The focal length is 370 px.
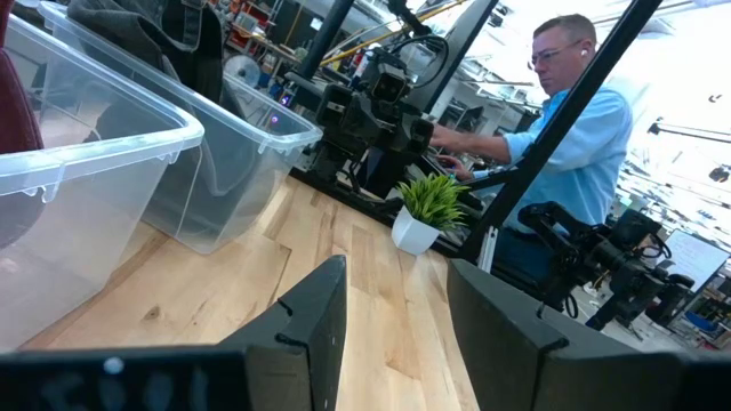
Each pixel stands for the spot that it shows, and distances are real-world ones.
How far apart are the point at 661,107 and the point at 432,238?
176.55 inches

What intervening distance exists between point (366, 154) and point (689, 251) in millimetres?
3862

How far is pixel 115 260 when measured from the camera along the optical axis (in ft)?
0.914

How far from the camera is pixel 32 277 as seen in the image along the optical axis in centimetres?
19.5

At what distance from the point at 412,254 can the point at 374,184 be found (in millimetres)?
199

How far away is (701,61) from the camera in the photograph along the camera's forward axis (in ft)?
11.847

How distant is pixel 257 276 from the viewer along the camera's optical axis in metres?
0.399

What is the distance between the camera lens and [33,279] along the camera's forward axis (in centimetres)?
19.6

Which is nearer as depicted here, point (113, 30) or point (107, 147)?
point (107, 147)

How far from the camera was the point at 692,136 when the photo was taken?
3746 mm

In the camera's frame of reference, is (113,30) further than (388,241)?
No

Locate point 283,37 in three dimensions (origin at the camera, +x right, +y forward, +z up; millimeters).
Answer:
(-854, 3704, 1739)

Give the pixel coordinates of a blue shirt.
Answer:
(577, 125)

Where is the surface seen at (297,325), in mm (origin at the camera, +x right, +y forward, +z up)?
(-13, 65, -21)

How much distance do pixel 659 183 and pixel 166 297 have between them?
492.2 cm

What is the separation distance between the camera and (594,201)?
1.100 metres

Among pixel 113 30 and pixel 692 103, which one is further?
pixel 692 103

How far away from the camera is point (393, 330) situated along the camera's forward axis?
1.451 ft
